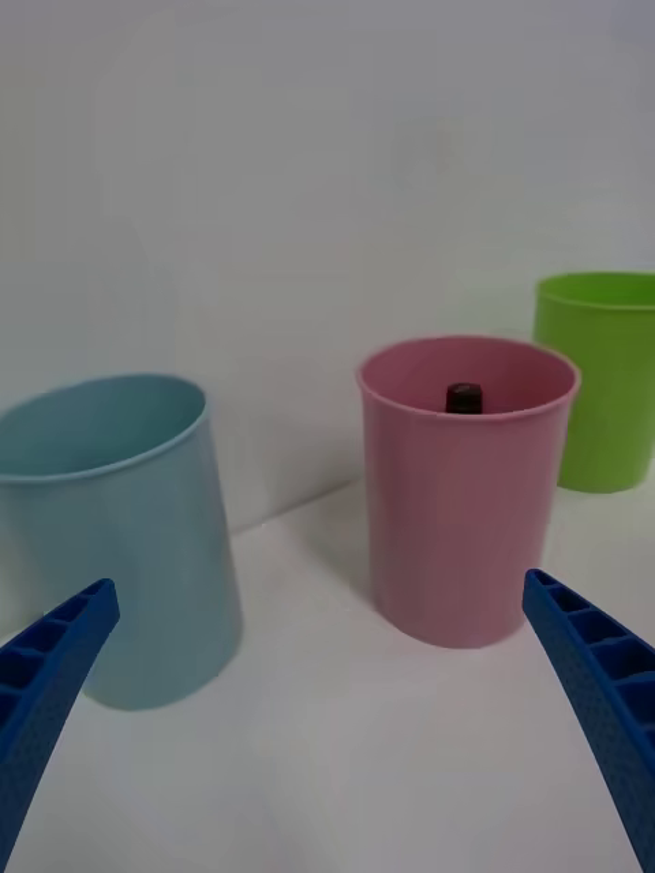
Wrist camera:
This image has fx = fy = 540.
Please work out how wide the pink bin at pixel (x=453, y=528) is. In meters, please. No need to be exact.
0.14
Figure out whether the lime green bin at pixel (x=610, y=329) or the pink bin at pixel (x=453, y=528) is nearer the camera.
pink bin
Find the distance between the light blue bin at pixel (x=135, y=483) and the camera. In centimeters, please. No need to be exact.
33
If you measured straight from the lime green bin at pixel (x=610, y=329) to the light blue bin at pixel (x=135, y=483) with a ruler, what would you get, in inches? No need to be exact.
18
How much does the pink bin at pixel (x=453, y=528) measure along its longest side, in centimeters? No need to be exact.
27
